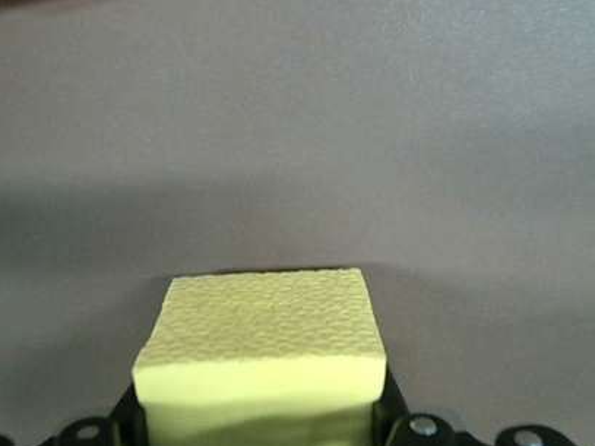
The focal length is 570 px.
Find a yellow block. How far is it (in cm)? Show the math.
Pixel: (259, 367)
Edges: (136, 391), (380, 391)
Size in the image = 380 - 136 = 244 px
Actual size ~ 5.3 cm
Depth = focal length * actual size / size in the image = 570 * 5.3 / 244 = 12.4 cm
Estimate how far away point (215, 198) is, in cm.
19.2
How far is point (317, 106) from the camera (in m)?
0.19
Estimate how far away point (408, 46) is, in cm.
18.4
